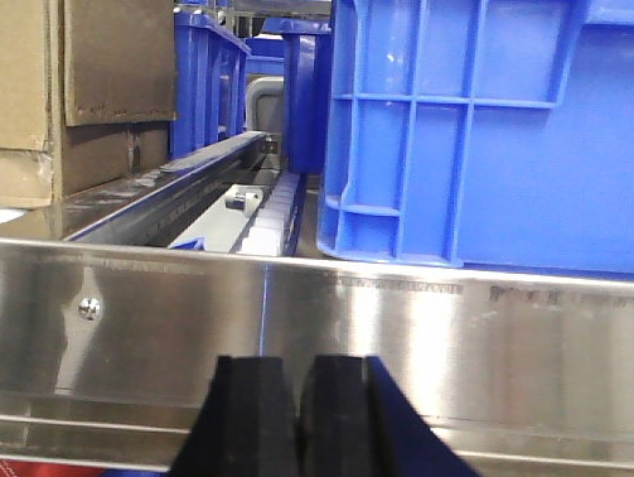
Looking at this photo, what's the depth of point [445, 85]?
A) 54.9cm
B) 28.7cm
B
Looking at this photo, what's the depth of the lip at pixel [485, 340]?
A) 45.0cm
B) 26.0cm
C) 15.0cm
B
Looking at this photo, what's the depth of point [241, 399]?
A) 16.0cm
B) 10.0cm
B
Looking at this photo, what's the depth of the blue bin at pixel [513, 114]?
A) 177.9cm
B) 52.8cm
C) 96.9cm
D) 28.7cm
D
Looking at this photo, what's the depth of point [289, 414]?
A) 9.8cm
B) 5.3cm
A
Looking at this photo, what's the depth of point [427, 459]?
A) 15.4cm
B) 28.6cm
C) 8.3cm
C
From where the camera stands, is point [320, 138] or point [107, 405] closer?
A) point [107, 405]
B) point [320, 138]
A
